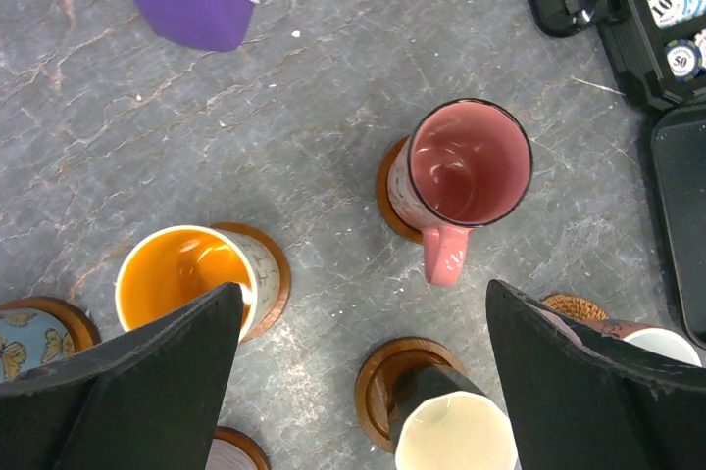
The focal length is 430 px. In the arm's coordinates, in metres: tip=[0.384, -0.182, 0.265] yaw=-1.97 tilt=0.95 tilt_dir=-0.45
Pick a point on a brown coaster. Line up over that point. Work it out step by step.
Brown coaster: pixel (408, 352)
Going straight down, the gripper lands at: (347, 273)
Offset right in the image ~ 0.056 m
Offset up in the image ~ -0.073 m
Image right, in the arm's axes = (cos(yaw), sin(yaw)) = (cos(-1.97), sin(-1.97)) = (-0.389, -0.921)
Image up, in the arm's axes = (-sin(yaw), cos(yaw)) = (0.921, -0.389)
Move = offset right * image right + offset up * image up = 0.056 * (-0.389, -0.921) + (-0.073) * (0.921, -0.389) = (-0.089, -0.023) m
New position = tip + move = (0.384, -0.182) + (-0.089, -0.023) = (0.295, -0.205) m
Length of the move = sqrt((-0.089)**2 + (-0.023)**2) = 0.092 m
Lined up before the move (within 0.02 m)? 0.092 >= 0.02, so no
